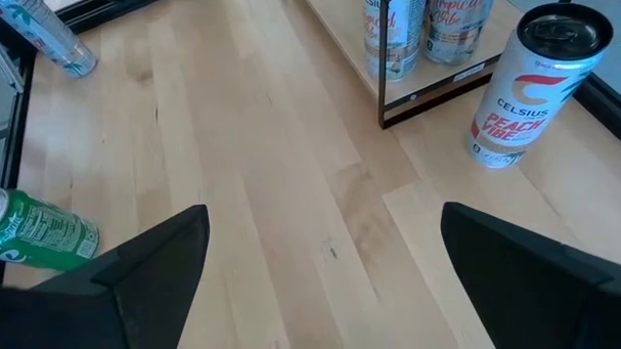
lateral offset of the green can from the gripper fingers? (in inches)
10.6 inches to the left
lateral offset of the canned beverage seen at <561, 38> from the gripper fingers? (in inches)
6.8 inches to the right
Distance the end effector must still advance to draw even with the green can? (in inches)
6.9 inches
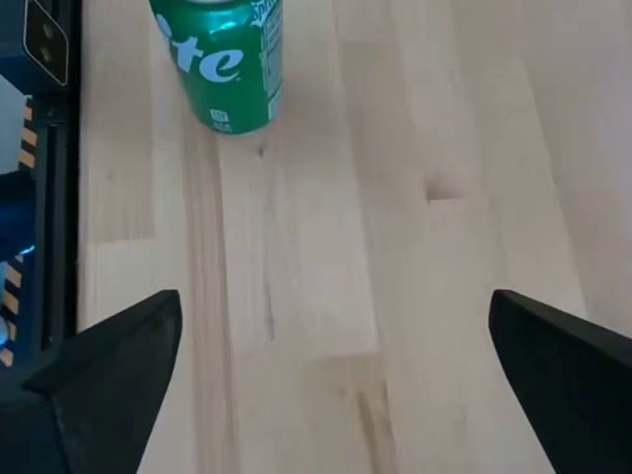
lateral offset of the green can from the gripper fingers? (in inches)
2.0 inches to the left
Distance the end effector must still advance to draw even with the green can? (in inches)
4.9 inches
